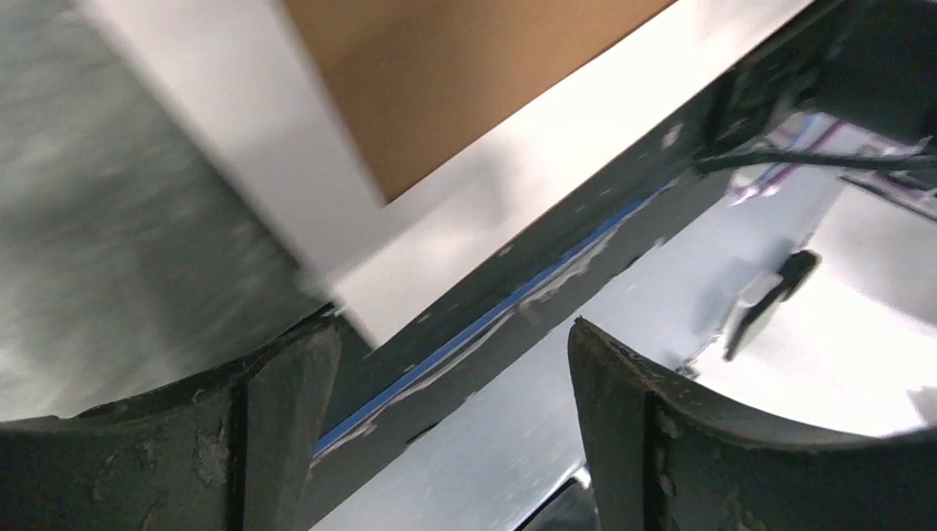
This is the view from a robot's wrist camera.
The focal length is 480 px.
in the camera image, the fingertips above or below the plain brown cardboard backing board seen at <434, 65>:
below
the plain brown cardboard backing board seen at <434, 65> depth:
4.6 inches
